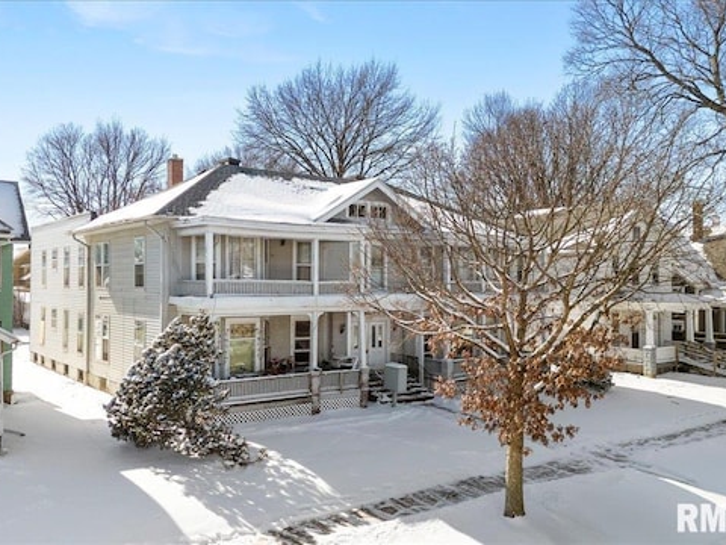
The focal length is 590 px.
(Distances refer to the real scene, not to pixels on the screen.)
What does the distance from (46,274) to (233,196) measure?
43.9 ft

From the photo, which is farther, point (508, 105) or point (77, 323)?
point (508, 105)

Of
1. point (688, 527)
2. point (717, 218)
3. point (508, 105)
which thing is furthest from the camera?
point (508, 105)

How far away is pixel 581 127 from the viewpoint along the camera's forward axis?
13.1m

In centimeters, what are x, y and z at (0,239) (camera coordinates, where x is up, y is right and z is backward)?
(101, -1126, -1746)

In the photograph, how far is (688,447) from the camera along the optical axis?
1726cm

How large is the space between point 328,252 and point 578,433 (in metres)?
10.4

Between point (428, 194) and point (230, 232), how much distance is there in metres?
7.36

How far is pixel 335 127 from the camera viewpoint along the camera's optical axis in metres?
42.2

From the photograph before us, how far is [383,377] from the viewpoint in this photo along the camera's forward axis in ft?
73.0

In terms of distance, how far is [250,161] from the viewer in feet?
145

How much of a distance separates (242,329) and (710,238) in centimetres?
3270

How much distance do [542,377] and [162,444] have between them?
904 cm

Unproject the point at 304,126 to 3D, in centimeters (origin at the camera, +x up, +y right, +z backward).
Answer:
(1060, -427, -4251)

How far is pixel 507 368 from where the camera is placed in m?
11.4

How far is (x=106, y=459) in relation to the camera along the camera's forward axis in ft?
46.5

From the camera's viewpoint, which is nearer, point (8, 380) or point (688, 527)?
point (688, 527)

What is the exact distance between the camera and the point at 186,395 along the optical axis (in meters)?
14.2

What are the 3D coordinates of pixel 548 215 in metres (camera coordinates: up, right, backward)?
(1.16, 3.77, -12.41)

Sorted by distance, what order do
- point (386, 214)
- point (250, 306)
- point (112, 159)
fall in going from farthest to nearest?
1. point (112, 159)
2. point (386, 214)
3. point (250, 306)

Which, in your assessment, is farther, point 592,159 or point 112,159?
point 112,159

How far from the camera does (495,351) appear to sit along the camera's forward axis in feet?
40.8

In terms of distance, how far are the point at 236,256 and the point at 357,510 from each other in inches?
423
